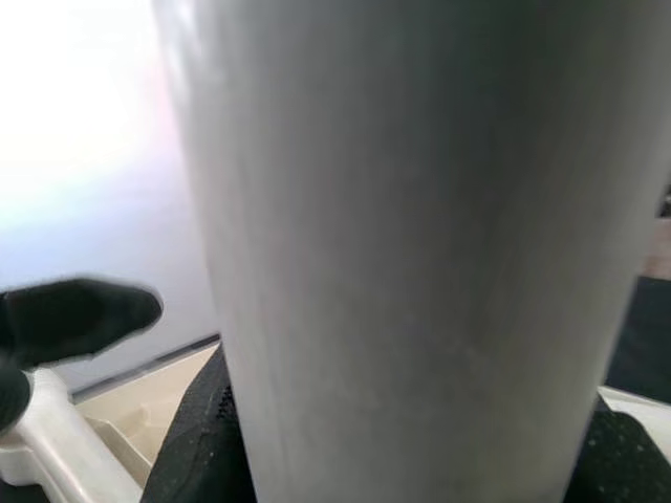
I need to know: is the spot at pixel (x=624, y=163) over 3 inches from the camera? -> nope
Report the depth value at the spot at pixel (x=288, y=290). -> 5.1 centimetres
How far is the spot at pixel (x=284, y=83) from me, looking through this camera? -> 4.1 centimetres
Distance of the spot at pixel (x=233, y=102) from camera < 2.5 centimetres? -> nope
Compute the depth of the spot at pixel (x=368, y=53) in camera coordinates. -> 3.8 centimetres
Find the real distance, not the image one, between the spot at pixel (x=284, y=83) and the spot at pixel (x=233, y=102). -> 0.7 centimetres
